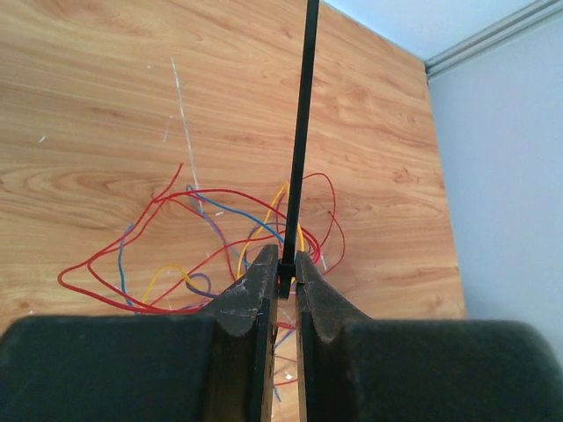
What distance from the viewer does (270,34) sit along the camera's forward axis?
0.46 m

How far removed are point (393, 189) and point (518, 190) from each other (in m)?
0.28

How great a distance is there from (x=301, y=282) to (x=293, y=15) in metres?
0.50

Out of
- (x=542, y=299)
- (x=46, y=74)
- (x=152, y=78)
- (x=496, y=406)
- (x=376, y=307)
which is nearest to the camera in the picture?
(x=496, y=406)

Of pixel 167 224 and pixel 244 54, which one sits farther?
pixel 244 54

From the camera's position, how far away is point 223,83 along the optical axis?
15.66 inches

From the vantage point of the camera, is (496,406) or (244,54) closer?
(496,406)

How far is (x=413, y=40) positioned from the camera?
0.72 meters

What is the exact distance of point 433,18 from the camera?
65.8 centimetres

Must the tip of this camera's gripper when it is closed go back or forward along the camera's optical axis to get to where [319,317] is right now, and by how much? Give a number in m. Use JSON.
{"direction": "back", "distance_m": 0.073}

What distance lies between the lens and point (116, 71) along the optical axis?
32.1 centimetres

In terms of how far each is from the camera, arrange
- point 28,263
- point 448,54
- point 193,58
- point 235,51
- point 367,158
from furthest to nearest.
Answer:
point 448,54, point 367,158, point 235,51, point 193,58, point 28,263

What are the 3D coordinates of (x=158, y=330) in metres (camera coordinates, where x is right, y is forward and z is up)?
(-0.012, 0.033, -0.011)

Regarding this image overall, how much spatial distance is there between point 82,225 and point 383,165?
1.486 ft

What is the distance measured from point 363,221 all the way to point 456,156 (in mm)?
383

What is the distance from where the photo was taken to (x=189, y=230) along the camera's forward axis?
13.35 inches

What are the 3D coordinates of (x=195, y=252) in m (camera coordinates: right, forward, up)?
(-0.090, 0.339, -0.038)

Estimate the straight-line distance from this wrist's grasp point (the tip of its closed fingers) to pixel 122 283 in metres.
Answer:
0.20

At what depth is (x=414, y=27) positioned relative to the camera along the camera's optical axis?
26.75 inches

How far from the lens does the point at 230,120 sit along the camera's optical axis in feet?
1.29

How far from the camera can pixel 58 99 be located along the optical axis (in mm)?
285

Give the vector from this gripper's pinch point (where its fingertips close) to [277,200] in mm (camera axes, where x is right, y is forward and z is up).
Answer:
(-11, 268, 34)

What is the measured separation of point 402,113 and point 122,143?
1.683 ft

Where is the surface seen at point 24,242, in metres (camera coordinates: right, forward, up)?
(-0.197, 0.254, -0.021)

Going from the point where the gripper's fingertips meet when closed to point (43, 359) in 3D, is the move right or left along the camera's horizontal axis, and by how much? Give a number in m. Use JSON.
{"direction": "left", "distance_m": 0.022}

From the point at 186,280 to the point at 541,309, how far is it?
654 millimetres
